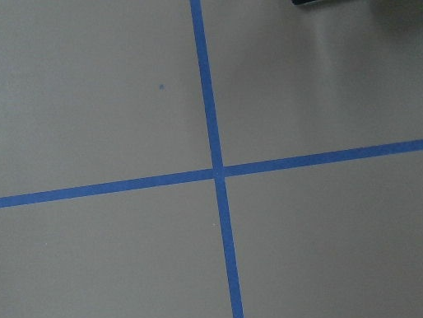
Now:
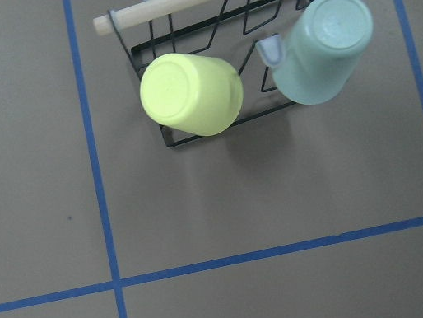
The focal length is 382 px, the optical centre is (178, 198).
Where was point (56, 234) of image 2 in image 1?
[144, 106]
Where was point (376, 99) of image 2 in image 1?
out of view
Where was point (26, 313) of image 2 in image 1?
[101, 202]
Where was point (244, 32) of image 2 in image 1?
out of view
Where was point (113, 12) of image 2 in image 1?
out of view
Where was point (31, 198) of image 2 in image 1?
[115, 60]
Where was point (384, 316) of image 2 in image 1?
out of view
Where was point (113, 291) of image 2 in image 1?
[213, 181]
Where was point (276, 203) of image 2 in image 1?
out of view
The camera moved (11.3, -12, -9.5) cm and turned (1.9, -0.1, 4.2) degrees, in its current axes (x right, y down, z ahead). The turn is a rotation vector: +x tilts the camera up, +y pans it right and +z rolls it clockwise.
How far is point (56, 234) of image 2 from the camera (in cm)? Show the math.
Same point in image 1: (144, 106)
Lens distortion: small
Corrected for the turn = (144, 106) rotated by (-1.9, 0.1, -4.2) degrees = (139, 122)
Shift in y = 122 - 234 = -112 px
Pixels from centre = 122 - 198 = -76 px
Depth = (focal length * move down - pixels from centre * move ahead) / shift = (382 * (-12) - (-76) * (-9.5)) / (-112) = (-4584 - 722) / (-112) = -5306 / (-112) = 47.4 cm
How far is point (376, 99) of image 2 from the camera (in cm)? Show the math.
Same point in image 1: out of view, so can't triangulate
Depth ~ 45.4 cm
